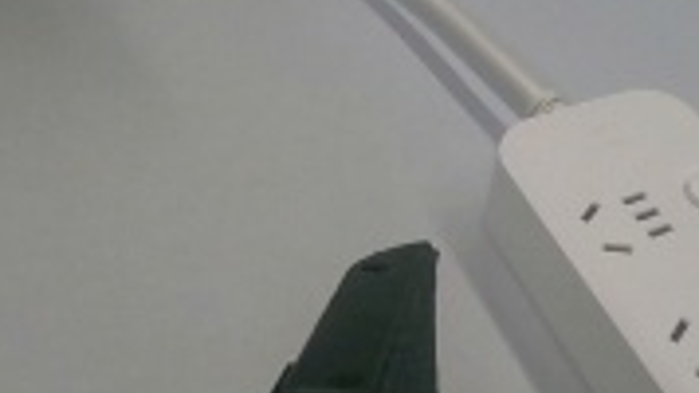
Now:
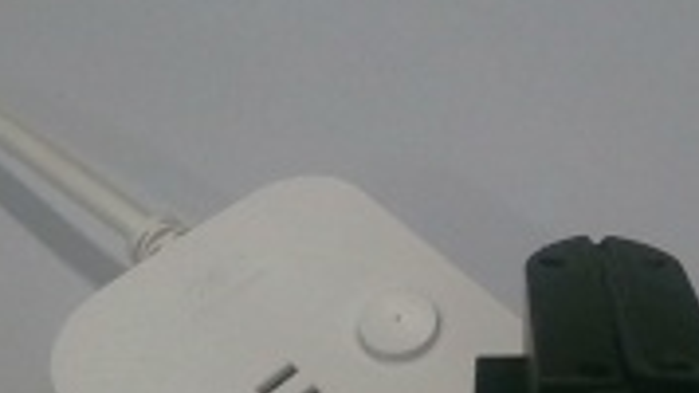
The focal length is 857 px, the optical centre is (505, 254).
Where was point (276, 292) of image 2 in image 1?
[636, 152]
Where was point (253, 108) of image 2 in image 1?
[591, 48]
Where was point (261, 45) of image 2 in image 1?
[600, 8]
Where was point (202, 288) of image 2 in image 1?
[590, 136]
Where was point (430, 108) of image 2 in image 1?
out of view
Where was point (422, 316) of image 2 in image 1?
out of view
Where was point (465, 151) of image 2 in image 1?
out of view
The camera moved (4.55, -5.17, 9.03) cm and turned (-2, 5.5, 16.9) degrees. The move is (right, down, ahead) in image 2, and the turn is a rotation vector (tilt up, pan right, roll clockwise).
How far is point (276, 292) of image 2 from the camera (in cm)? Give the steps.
Same point in image 1: (636, 152)
Lens distortion: small
Corrected for the turn = (636, 152) rotated by (2, -5.5, -16.9) degrees = (515, 101)
Disparity in x = 515 - 276 = 239 px
Pixels from centre = 515 - 505 = 10 px
Depth = (focal length · move right - pixels from centre · move ahead) / disparity = (857 · 4.55 - 10 · 9.03) / 239 = (3899.35 - 90.3) / 239 = 3809.05 / 239 = 15.9 cm
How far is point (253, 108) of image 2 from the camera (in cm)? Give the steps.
Same point in image 1: (591, 48)
Lens distortion: small
Corrected for the turn = (591, 48) rotated by (2, -5.5, -16.9) degrees = (442, 13)
Disparity in x = 442 - 253 = 189 px
Pixels from centre = 442 - 505 = -63 px
Depth = (focal length · move right - pixels from centre · move ahead) / disparity = (857 · 4.55 - (-63) · 9.03) / 189 = (3899.35 - (-568.89)) / 189 = 4468.24 / 189 = 23.6 cm
